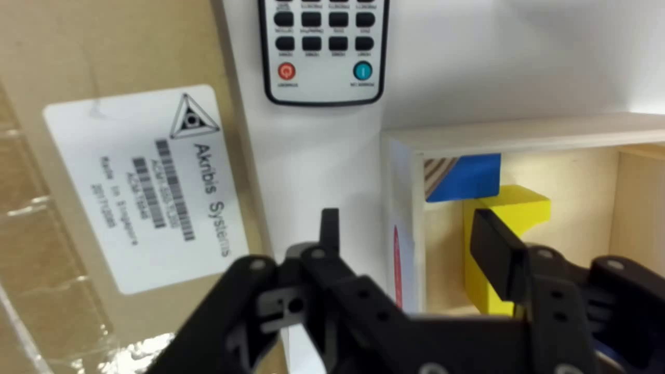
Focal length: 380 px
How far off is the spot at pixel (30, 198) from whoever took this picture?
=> 12.5 centimetres
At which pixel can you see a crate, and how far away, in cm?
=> (519, 134), 16.8 centimetres
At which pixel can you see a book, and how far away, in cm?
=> I can't tell, because I don't see any book.
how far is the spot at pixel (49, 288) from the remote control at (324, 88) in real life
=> 13.2 centimetres
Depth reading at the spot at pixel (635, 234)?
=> 21.0 centimetres
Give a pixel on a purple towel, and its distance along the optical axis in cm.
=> I can't see the purple towel here.
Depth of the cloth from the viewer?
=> No cloth in view, so I can't say.
